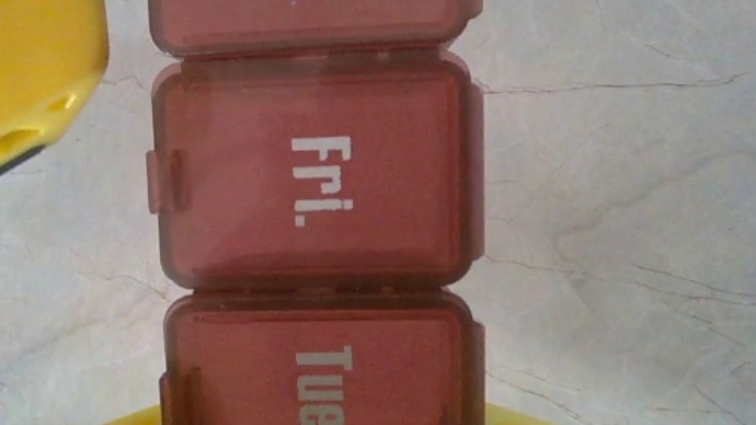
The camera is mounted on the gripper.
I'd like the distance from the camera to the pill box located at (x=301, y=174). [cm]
7.1 centimetres

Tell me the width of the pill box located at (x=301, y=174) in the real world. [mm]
27 millimetres

